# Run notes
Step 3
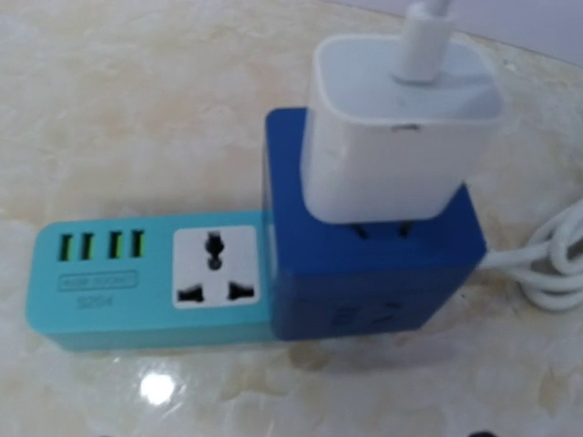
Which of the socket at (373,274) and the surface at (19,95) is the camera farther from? The surface at (19,95).
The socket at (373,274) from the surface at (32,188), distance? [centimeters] 19.4 centimeters.
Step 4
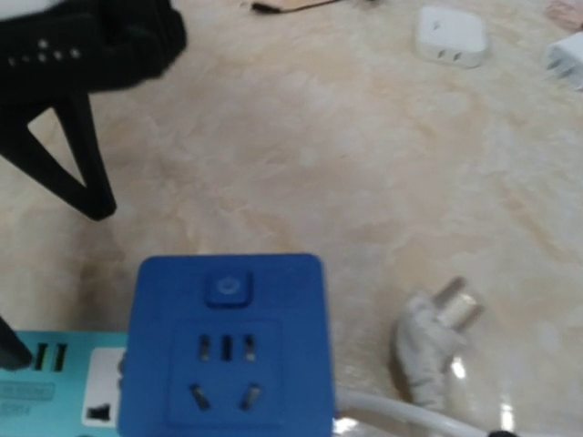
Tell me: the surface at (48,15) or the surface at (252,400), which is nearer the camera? The surface at (48,15).
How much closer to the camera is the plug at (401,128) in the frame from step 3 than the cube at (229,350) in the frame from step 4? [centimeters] 3.3 centimeters.
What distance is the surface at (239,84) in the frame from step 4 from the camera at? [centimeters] 33.6 centimeters.
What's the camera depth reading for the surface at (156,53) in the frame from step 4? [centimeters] 11.2 centimeters.
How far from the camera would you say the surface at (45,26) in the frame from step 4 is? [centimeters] 10.0 centimeters.
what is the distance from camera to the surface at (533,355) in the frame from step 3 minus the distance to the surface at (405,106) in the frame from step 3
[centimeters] 10.9 centimeters.
